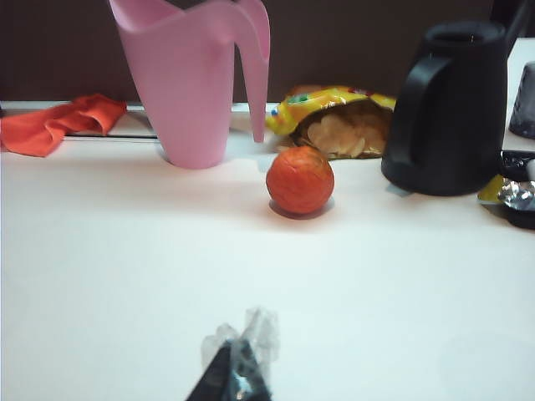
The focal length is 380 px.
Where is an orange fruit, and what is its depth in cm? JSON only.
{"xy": [299, 179], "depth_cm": 38.8}
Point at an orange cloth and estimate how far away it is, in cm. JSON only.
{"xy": [32, 134], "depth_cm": 65.1}
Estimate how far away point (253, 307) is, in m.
0.313
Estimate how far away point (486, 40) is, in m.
0.380
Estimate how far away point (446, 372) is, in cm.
25.7
